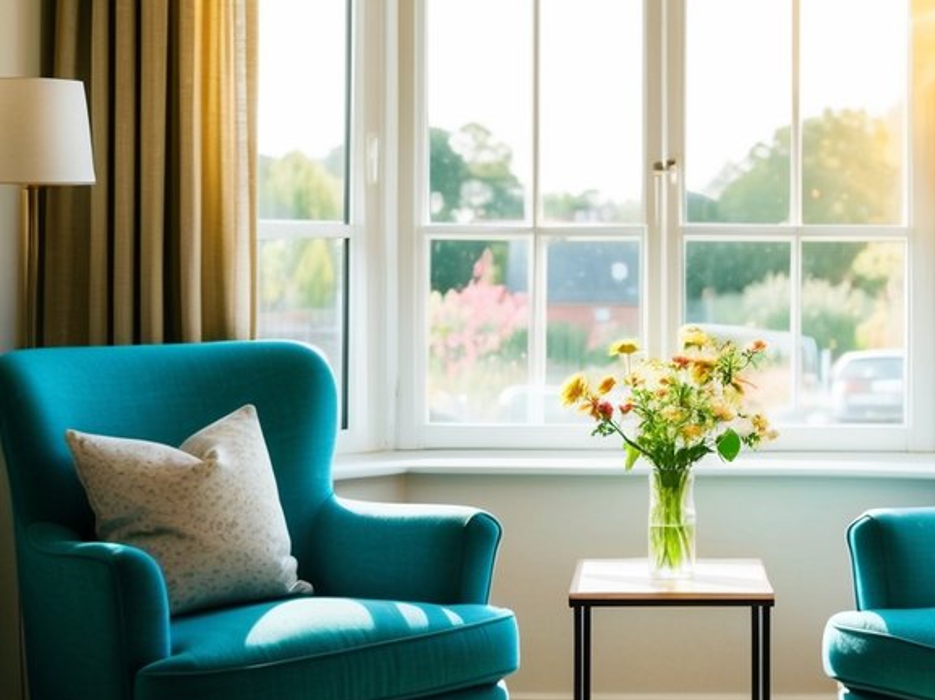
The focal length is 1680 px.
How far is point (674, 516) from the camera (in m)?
3.46
